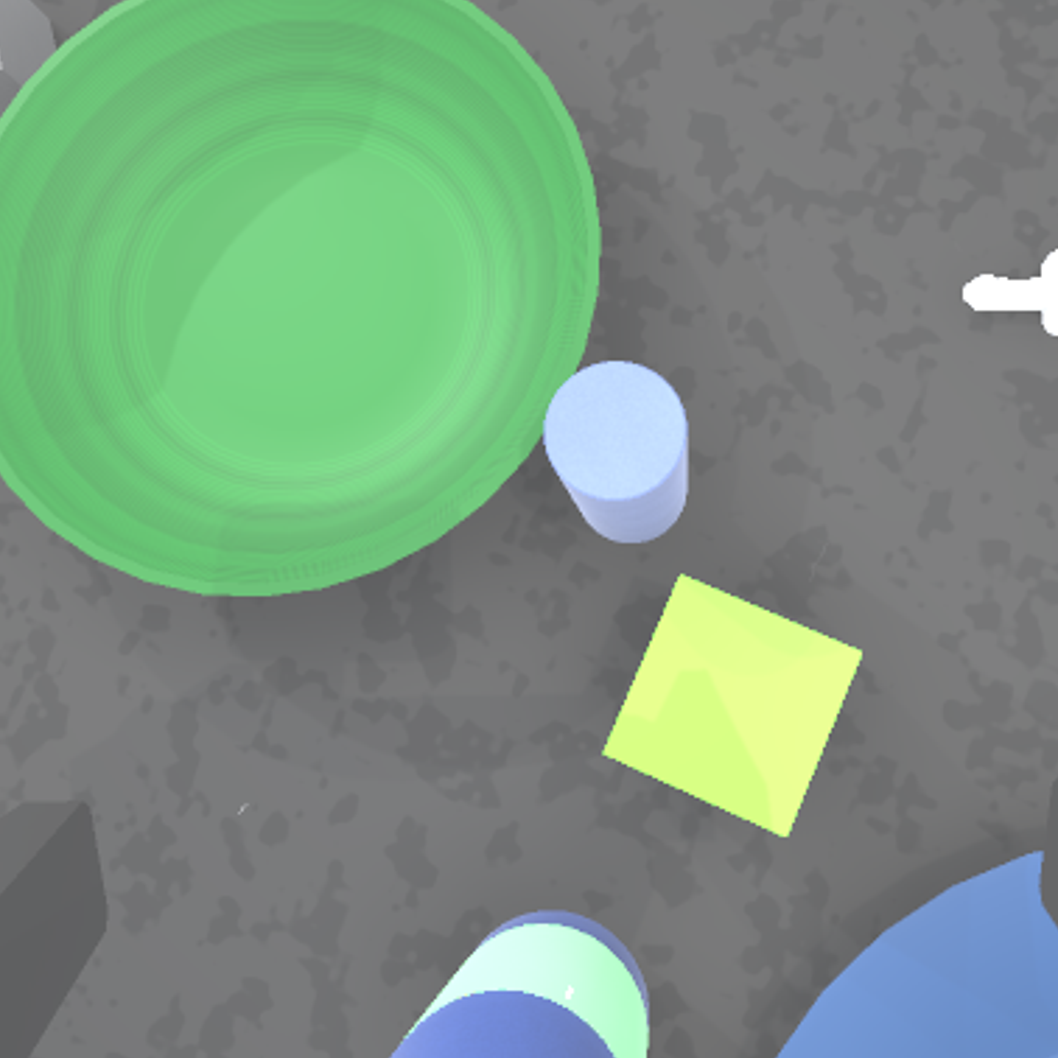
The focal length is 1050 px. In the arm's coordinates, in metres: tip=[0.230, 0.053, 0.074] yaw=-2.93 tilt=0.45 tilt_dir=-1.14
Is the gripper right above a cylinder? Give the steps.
Cylinder: at (619, 449)
Where the gripper would land: (637, 757)
Error right in the picture ≈ 0.000 m
Error up in the picture ≈ 0.061 m
Picture right, in the arm's axes = (cos(yaw), sin(yaw)) = (cos(-2.93), sin(-2.93)) = (-0.978, -0.210)
Picture up, in the arm's axes = (-sin(yaw), cos(yaw)) = (0.210, -0.978)
Move = error right × picture right + error up × picture up = 0.000 × (-0.978, -0.210) + 0.061 × (0.210, -0.978) = (0.013, -0.060) m
New position = tip + move = (0.230, 0.053) + (0.013, -0.060) = (0.243, -0.007) m
Length of the move = √(0.013² + (-0.060)²) = 0.061 m
Lined up (within 0.02 m)? 0.061 ≥ 0.02, so no
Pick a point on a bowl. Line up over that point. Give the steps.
Bowl: at (272, 275)
Where the gripper would land: (637, 757)
Error right in the picture ≈ -0.097 m
Error up in the picture ≈ 0.126 m
Picture right, in the arm's axes = (cos(yaw), sin(yaw)) = (cos(-2.93), sin(-2.93)) = (-0.978, -0.210)
Picture up, in the arm's axes = (-sin(yaw), cos(yaw)) = (0.210, -0.978)
Move = error right × picture right + error up × picture up = -0.097 × (-0.978, -0.210) + 0.126 × (0.210, -0.978) = (0.121, -0.103) m
New position = tip + move = (0.230, 0.053) + (0.121, -0.103) = (0.351, -0.050) m
Length of the move = √(0.121² + (-0.103)²) = 0.159 m
Lined up before the move (within 0.02 m)? 0.159 ≥ 0.02, so no
